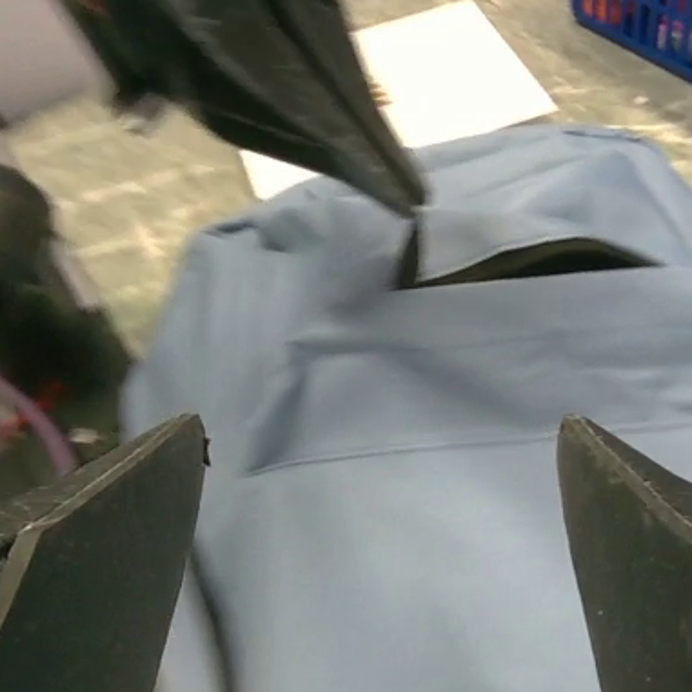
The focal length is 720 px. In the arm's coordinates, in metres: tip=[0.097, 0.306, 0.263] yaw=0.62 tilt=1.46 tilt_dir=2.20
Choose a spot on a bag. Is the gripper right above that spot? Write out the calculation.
Bag: pixel (378, 627)
Where the gripper would land: (431, 601)
Error right in the image: about -0.019 m
Error up in the image: about -0.010 m
Image right, in the arm's axes = (cos(yaw), sin(yaw)) = (cos(0.62), sin(0.62)) = (0.814, 0.581)
Image up, in the arm's axes = (-sin(yaw), cos(yaw)) = (-0.581, 0.814)
Move = error right * image right + error up * image up = -0.019 * (0.814, 0.581) + (-0.010) * (-0.581, 0.814) = (-0.010, -0.019) m
Target = tip + move = (0.097, 0.306) + (-0.010, -0.019) = (0.087, 0.287) m
Length of the move = sqrt((-0.010)^2 + (-0.019)^2) = 0.021 m
Lined up (within 0.02 m)? 0.021 >= 0.02, so no
